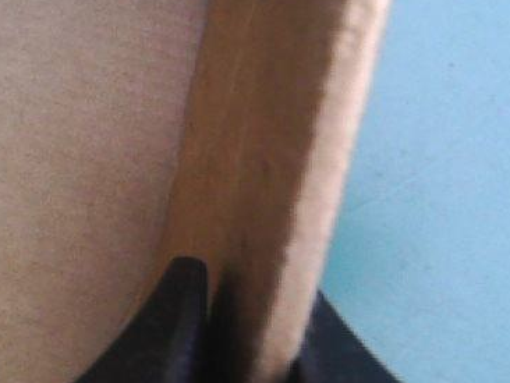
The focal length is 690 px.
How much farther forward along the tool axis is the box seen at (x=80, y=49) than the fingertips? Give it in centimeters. 5.9 cm
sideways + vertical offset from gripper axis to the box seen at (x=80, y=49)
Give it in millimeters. 37 mm to the left / 32 mm up
